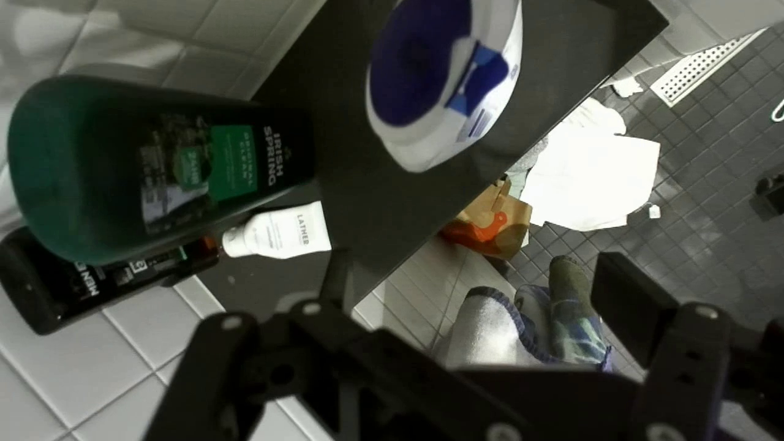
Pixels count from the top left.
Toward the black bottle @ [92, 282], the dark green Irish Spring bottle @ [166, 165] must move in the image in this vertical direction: down.
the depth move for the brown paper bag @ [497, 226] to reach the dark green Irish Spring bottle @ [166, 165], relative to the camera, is closer
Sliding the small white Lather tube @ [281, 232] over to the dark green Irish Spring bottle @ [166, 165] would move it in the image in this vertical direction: up.
